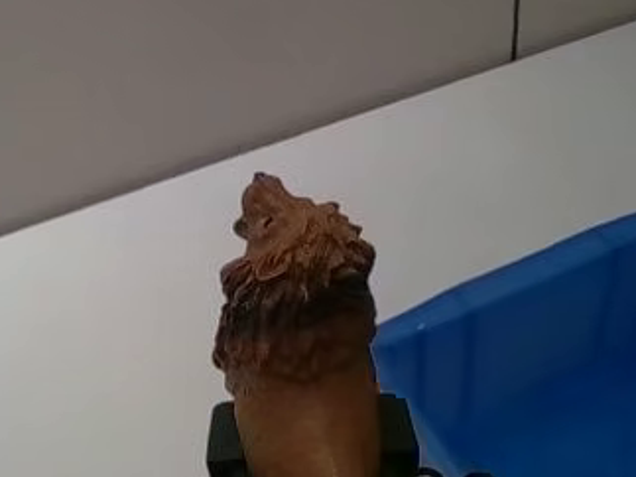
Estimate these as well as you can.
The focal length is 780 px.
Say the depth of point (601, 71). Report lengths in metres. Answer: around 0.580 metres
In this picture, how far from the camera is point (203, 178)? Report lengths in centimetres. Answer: around 50.7 centimetres
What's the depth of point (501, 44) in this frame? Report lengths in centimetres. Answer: around 60.1 centimetres
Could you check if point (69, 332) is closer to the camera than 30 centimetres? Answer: no
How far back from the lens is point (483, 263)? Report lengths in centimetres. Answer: around 43.5 centimetres
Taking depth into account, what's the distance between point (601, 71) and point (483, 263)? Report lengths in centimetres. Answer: around 23.3 centimetres
